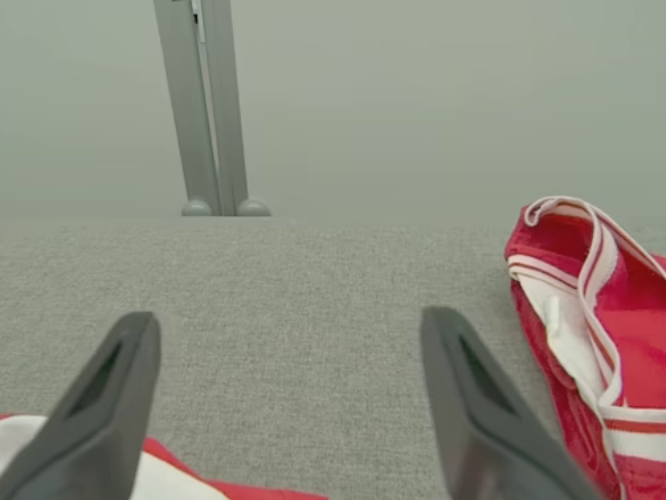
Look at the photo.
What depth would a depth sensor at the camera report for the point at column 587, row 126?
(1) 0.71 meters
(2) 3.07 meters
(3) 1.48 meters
(1)
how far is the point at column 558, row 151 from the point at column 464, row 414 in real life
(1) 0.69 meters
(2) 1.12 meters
(1)
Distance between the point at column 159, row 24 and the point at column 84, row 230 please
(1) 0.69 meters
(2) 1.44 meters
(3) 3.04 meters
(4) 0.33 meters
(4)
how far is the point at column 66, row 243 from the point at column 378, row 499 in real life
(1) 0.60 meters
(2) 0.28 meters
(2)
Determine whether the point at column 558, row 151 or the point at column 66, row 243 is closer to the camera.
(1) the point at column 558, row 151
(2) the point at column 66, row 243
(2)
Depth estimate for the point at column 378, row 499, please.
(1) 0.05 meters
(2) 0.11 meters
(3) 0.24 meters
(3)
